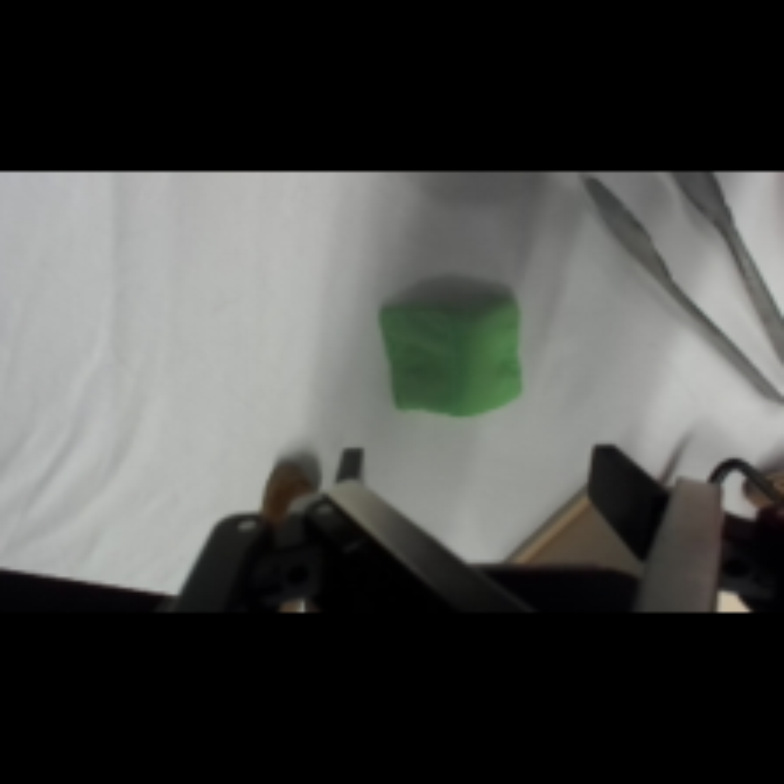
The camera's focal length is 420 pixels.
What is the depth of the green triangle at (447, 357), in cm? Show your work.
Actual span ~ 9.0 cm
Endpoints: (390, 362), (515, 352)
Apparent span = sqrt((515 - 390)**2 + (362 - 352)**2) = 125 px
Distance = focal length * actual span / apparent span = 420 * 9.0 / 125 = 30.2 cm
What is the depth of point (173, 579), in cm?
38.8
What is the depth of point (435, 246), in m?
0.299
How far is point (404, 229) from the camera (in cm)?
29.7
